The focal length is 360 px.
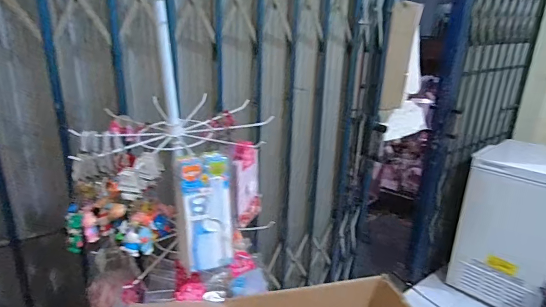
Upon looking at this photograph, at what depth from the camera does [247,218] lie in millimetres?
665

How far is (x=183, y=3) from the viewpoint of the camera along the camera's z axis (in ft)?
3.112

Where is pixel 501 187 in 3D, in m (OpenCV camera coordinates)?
(1.158, 0.177, 1.920)

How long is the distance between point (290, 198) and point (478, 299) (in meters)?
1.417

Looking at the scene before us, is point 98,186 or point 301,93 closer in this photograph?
point 98,186

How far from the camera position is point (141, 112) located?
101.5 cm

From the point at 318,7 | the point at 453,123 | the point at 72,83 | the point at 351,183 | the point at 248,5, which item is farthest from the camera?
the point at 453,123

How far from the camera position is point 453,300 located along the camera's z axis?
6.789 feet

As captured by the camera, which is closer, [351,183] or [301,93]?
[301,93]

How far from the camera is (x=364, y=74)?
1444 mm

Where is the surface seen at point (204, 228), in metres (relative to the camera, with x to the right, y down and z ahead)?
(-0.113, 0.122, 0.586)

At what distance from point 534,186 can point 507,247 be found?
0.354 metres

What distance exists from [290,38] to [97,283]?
903 millimetres

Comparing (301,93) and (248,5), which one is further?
(301,93)

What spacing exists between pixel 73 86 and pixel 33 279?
1.662 ft

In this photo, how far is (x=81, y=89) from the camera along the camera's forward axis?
0.911 metres

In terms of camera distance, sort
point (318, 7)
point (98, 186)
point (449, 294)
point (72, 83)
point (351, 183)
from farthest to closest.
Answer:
point (449, 294), point (351, 183), point (318, 7), point (72, 83), point (98, 186)

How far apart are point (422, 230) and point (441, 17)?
46.77 inches

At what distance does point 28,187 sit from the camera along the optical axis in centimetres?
85.1

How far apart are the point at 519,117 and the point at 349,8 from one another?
1745 millimetres

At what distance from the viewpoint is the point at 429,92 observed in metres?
2.637

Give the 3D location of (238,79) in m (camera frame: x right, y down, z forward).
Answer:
(-0.115, -0.234, 1.158)

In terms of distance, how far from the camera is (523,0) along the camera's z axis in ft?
6.906
